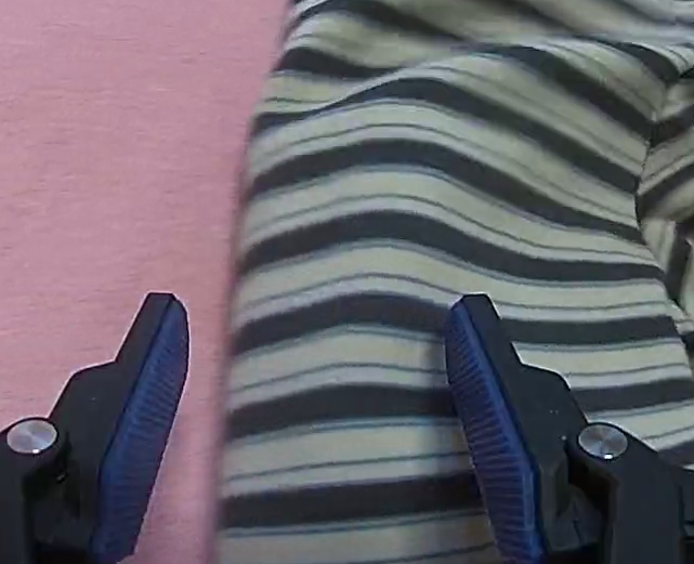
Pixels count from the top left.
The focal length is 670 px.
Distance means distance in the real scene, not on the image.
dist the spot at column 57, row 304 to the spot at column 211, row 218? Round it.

Roughly 4cm.

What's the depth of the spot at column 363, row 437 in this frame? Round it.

Roughly 11cm.

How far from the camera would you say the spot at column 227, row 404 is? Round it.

Roughly 12cm.

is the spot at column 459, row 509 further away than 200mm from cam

No.

